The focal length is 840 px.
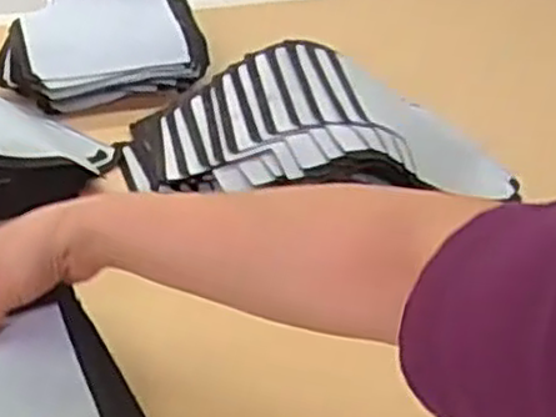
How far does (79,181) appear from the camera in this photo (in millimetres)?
684

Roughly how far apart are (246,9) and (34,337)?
0.646 m

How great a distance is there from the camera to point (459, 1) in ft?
3.893

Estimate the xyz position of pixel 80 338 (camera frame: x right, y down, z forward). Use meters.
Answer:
(-0.125, 0.082, 0.513)

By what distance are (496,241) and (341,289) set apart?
0.333ft

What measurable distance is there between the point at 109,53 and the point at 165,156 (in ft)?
0.592

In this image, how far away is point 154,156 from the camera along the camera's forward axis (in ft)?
2.379

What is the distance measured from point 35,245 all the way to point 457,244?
0.825 feet

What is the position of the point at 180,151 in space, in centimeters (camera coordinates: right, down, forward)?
(-8.3, -4.8, 70.5)

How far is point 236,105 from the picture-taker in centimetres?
71.5

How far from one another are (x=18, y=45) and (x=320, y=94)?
0.320 meters

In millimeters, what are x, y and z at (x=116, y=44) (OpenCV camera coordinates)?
(-163, -164, 835)

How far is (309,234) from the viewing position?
1.446ft

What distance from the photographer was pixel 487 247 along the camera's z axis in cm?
35.5

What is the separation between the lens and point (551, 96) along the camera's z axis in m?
1.289

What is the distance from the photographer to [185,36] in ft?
2.797

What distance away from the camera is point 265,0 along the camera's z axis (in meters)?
1.064

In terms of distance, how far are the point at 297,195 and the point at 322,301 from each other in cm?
5.9
